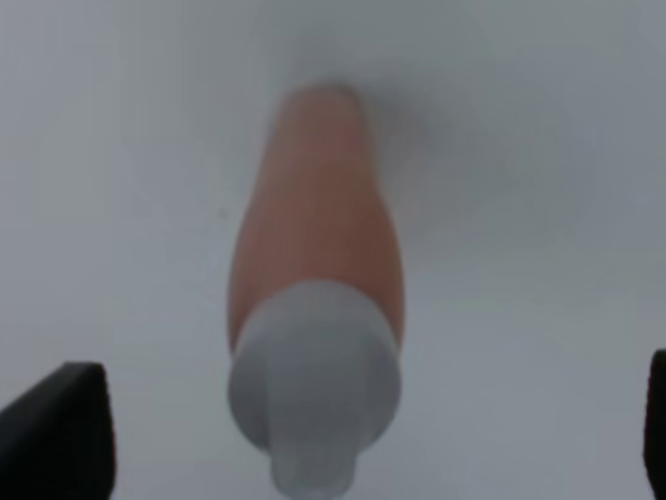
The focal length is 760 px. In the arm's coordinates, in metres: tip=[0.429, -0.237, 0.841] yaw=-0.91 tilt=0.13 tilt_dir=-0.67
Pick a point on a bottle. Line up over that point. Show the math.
Bottle: pixel (316, 289)
Spot straight below the gripper: (365, 344)
Offset right in the picture ≈ -0.007 m
Offset up in the picture ≈ 0.007 m
Picture right, in the arm's axes = (cos(yaw), sin(yaw)) = (cos(-0.91), sin(-0.91)) = (0.614, -0.790)
Picture up, in the arm's axes = (-sin(yaw), cos(yaw)) = (0.790, 0.614)
Move = offset right × picture right + offset up × picture up = -0.007 × (0.614, -0.790) + 0.007 × (0.790, 0.614) = (0.001, 0.010) m
New position = tip + move = (0.429, -0.237) + (0.001, 0.010) = (0.430, -0.227) m
Length of the move = √(0.001² + 0.010²) = 0.010 m
Lined up before the move (within 0.02 m)? 0.010 < 0.02, so yes
